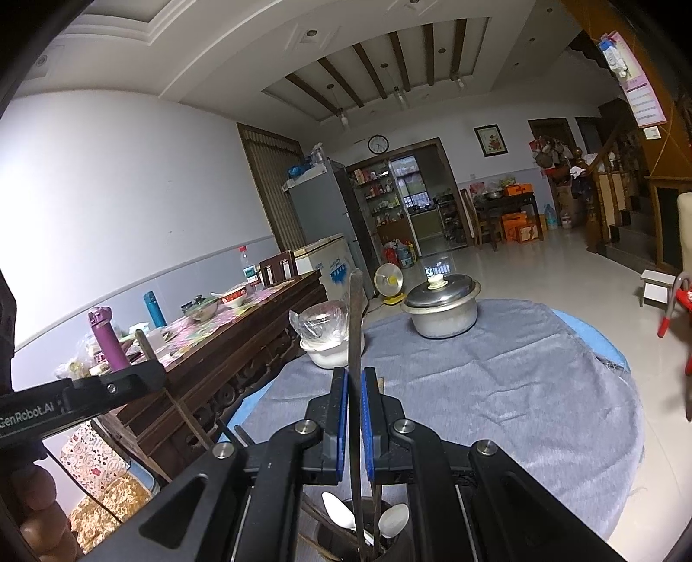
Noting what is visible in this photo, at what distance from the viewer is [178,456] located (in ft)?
1.349

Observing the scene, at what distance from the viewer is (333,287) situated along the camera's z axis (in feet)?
7.208

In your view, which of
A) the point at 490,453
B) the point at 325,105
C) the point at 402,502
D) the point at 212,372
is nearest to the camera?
the point at 490,453

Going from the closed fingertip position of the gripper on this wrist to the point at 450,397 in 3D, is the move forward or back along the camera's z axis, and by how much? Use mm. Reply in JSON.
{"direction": "forward", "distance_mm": 297}

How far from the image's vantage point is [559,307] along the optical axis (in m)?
1.488

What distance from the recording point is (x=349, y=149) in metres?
4.213

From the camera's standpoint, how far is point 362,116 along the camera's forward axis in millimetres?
3574

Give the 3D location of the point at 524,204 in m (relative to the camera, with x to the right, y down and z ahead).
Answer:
(2.641, -1.532, 3.205)

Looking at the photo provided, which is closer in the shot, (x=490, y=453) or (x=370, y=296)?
(x=490, y=453)

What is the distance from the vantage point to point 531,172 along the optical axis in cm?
342.3

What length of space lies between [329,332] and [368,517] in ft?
1.541

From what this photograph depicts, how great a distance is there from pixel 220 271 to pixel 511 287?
8.177ft

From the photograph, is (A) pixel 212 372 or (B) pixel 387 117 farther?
(B) pixel 387 117

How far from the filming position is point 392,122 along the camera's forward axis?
3.826m

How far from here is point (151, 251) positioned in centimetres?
129.7

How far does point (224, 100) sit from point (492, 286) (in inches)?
127.72

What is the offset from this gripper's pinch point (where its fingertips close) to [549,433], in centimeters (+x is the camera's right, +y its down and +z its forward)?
(27.5, 14.2, 13.0)

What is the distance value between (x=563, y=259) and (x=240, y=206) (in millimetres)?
3415

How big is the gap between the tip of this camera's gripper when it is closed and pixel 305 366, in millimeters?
643

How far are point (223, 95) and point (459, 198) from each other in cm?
388.1

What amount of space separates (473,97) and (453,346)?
16.279 feet

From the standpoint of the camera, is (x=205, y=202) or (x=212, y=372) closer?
(x=212, y=372)

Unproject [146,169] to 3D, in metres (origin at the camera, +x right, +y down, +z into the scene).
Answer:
(-1.415, -0.936, 1.248)

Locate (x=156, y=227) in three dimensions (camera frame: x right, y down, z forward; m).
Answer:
(-1.271, -0.509, 1.345)

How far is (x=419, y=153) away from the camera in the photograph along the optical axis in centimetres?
414.6

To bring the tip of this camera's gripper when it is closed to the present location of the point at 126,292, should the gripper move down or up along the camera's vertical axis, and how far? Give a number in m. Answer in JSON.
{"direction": "up", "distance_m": 0.109}

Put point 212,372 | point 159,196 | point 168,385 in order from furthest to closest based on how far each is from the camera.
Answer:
1. point 159,196
2. point 212,372
3. point 168,385
